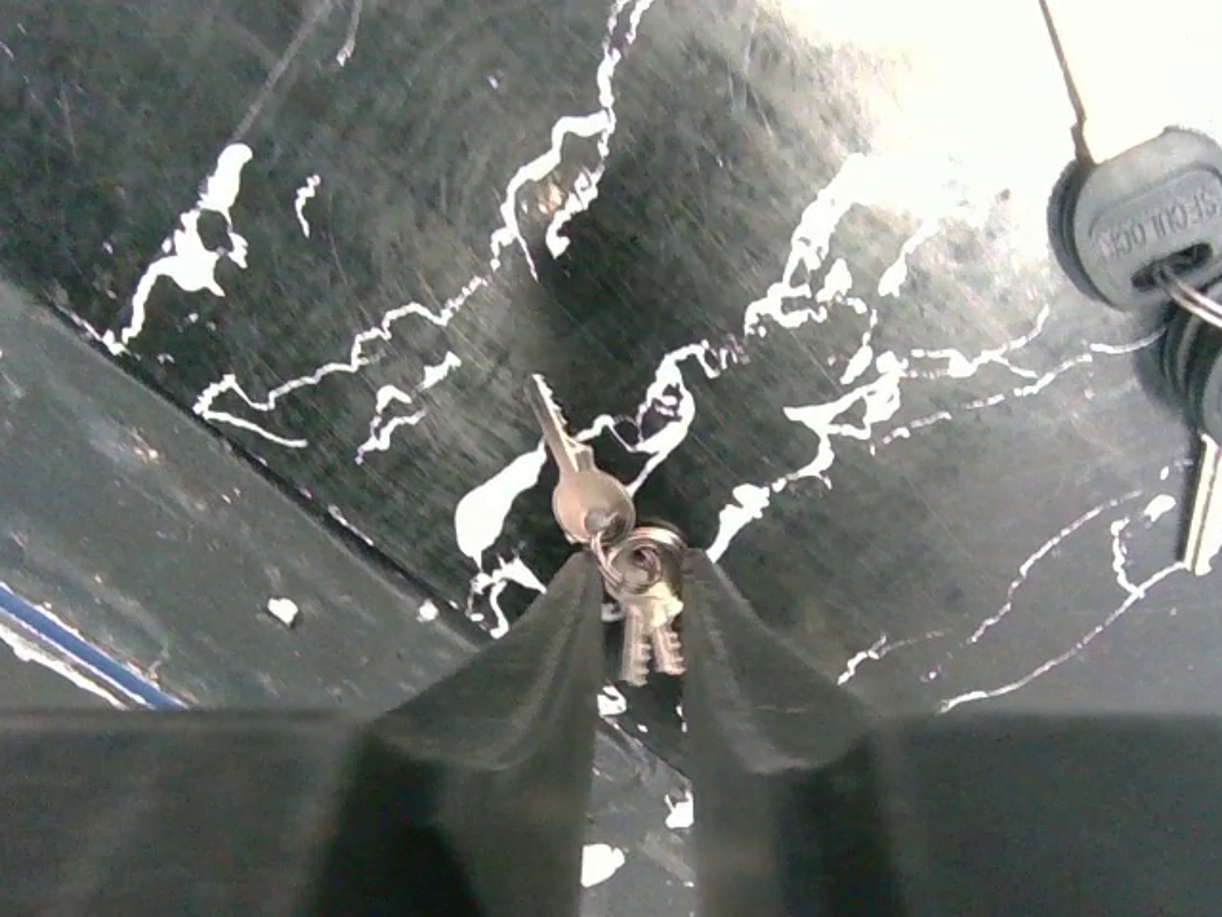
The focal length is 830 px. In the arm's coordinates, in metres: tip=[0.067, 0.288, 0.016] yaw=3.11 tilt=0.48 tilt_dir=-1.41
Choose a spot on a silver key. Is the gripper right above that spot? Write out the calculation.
Silver key: pixel (596, 514)
Spot straight below the gripper: (609, 556)
Gap right in the picture ≈ -0.001 m
Gap up in the picture ≈ 0.010 m
Picture right, in the arm's axes = (cos(yaw), sin(yaw)) = (cos(3.11), sin(3.11)) = (-1.000, 0.032)
Picture up, in the arm's axes = (-sin(yaw), cos(yaw)) = (-0.032, -1.000)
Move = gap right × picture right + gap up × picture up = -0.001 × (-1.000, 0.032) + 0.010 × (-0.032, -1.000) = (0.001, -0.010) m
New position = tip + move = (0.067, 0.288) + (0.001, -0.010) = (0.068, 0.278) m
Length of the move = √(0.001² + (-0.010)²) = 0.010 m
Lined up (within 0.02 m)? 0.010 < 0.02, so yes
